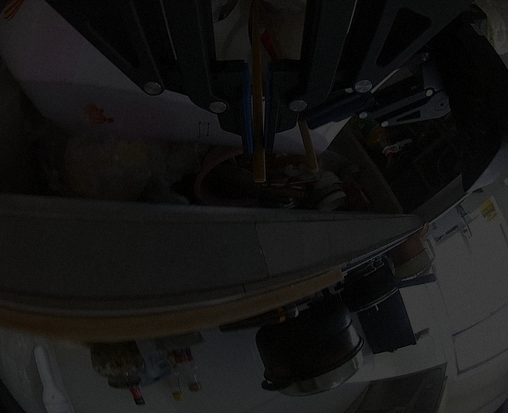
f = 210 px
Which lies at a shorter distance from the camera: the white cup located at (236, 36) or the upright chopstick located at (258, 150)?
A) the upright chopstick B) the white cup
A
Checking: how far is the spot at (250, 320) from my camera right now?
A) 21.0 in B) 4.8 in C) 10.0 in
C
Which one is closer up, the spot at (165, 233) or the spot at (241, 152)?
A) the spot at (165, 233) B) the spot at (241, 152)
A
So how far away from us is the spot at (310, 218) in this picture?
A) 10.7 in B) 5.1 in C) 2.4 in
A
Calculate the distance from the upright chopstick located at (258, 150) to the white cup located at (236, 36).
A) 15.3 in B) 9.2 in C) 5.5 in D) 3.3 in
B
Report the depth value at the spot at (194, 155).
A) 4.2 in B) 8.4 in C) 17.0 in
C
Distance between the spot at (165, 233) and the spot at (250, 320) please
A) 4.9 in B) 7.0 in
B
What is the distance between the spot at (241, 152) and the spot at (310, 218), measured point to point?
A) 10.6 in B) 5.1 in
A
